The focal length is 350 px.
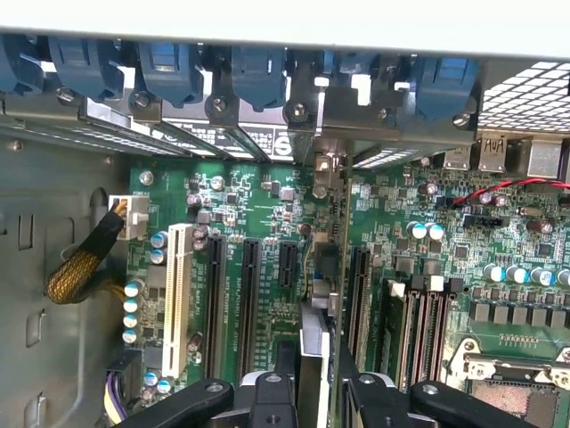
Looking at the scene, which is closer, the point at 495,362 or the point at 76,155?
the point at 76,155

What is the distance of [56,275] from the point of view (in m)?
0.14

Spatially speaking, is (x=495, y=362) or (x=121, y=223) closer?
(x=121, y=223)

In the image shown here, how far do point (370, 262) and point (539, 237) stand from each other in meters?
0.10

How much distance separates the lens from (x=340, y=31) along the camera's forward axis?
4.7 cm

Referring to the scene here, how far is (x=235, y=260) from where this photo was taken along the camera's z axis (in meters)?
0.20

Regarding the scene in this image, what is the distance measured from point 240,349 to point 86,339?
0.08m

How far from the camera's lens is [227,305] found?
20.7 cm

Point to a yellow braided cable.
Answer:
[80, 267]

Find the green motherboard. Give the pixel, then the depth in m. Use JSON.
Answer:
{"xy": [258, 206], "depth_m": 0.202}

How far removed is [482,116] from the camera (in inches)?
5.57

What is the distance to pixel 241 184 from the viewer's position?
0.661ft

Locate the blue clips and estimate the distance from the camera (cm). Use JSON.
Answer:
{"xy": [258, 77], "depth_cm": 7.6}

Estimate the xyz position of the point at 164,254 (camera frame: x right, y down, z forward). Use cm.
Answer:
(-6.8, 2.1, 20.0)

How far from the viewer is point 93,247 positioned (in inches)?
5.72

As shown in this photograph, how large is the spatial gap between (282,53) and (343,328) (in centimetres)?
16.4

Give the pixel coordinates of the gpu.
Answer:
(326,283)

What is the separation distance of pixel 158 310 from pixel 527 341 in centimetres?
21.6

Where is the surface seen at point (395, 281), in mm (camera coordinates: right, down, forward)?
(64, 36, 201)

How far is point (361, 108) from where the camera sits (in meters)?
0.09

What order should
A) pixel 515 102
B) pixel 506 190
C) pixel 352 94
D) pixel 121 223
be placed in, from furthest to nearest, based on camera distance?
pixel 506 190, pixel 121 223, pixel 515 102, pixel 352 94
